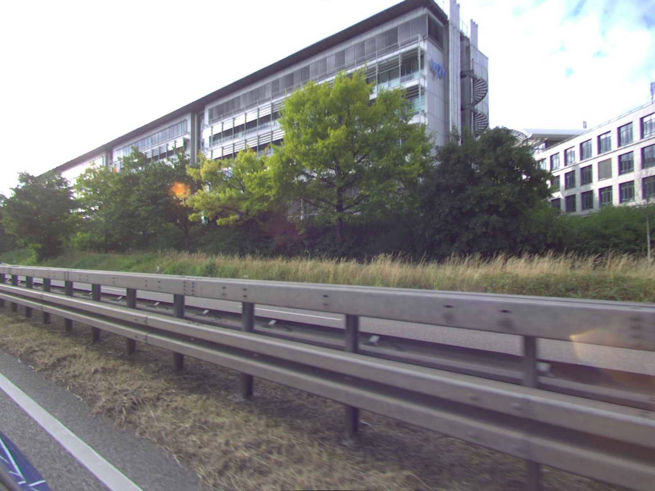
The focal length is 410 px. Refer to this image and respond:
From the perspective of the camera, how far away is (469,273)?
16.6m

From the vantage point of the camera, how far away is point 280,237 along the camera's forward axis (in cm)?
3077

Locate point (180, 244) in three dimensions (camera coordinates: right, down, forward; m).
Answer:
(-15.59, -0.06, 43.35)

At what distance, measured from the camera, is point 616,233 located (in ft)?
68.6

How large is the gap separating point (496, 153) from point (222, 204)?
66.5ft

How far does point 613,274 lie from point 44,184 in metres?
60.7

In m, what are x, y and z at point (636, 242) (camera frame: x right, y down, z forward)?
(15.35, -0.13, 20.26)

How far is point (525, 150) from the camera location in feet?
73.0

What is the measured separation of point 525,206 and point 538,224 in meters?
1.18

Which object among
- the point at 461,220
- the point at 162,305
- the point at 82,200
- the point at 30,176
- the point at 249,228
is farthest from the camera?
the point at 82,200

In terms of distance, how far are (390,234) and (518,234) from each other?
8486 millimetres

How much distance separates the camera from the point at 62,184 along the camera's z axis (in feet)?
172

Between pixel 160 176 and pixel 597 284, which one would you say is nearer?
pixel 597 284

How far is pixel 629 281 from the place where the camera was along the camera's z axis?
497 inches

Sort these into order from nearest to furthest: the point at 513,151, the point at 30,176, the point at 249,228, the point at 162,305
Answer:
1. the point at 162,305
2. the point at 513,151
3. the point at 249,228
4. the point at 30,176

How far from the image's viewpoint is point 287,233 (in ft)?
109

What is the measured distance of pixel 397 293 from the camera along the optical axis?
56.3ft

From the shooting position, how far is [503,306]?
13272mm

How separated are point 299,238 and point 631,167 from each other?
164ft

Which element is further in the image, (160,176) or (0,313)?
(160,176)

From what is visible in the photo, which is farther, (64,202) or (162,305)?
(64,202)

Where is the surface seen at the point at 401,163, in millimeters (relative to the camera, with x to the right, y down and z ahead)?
(4504, -4841, 24721)

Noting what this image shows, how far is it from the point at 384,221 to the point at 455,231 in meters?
10.3
